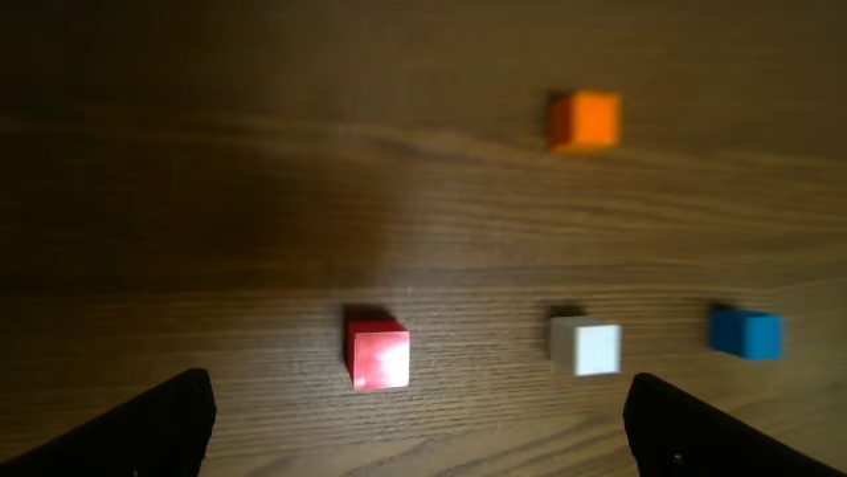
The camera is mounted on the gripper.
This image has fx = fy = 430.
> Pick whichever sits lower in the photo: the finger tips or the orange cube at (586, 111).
the finger tips
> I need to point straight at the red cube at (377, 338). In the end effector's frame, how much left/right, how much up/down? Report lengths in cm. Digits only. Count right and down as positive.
-1.9, 5.1
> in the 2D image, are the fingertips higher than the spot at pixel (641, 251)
no
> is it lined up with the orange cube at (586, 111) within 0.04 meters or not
no
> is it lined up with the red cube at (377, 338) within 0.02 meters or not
no
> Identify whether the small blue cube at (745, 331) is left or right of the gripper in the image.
right
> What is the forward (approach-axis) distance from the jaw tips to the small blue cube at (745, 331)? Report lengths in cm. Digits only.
14.0
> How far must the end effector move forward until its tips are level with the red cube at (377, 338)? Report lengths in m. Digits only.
0.082
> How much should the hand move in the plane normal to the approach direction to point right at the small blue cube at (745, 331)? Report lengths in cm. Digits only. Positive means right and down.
19.6, 8.9
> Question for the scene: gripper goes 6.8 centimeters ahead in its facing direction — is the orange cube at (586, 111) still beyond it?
yes
